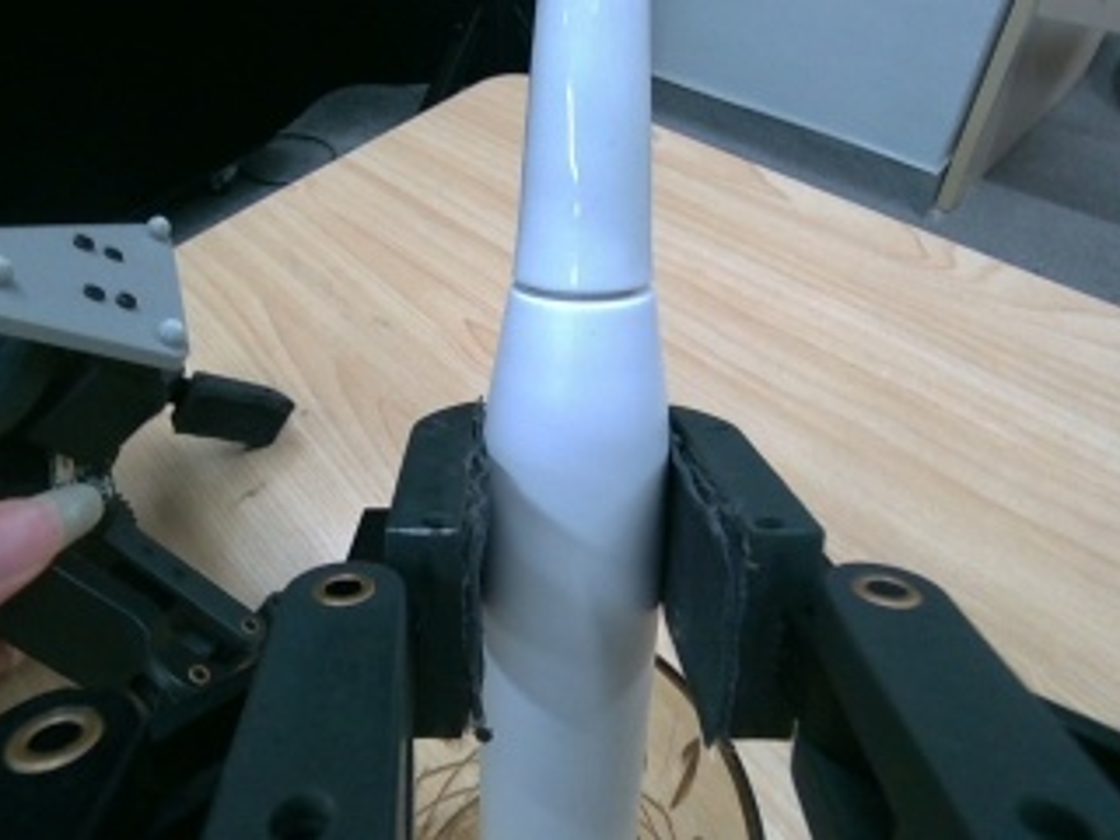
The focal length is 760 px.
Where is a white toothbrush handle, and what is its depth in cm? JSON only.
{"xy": [579, 421], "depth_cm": 8.5}
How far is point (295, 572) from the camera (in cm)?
26.5
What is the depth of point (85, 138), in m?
1.194
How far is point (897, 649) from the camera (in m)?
0.061
